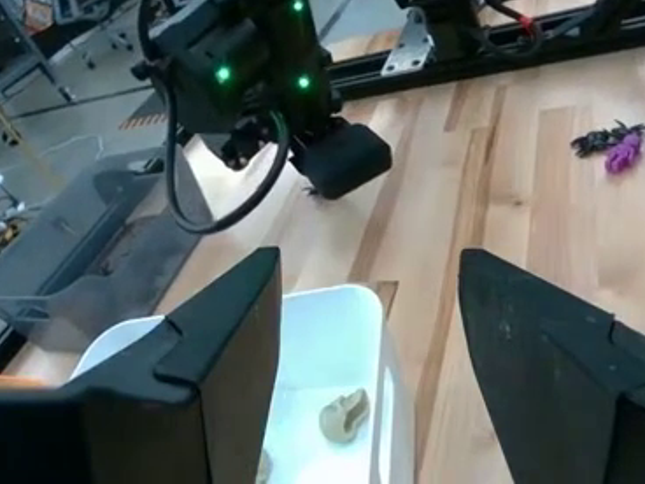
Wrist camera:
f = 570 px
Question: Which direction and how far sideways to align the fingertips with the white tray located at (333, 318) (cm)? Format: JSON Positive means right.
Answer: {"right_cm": -0.3}

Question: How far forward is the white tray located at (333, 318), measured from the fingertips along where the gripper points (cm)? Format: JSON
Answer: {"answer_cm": 17.6}

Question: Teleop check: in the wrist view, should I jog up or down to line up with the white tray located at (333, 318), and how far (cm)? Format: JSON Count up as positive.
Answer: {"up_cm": -13.0}

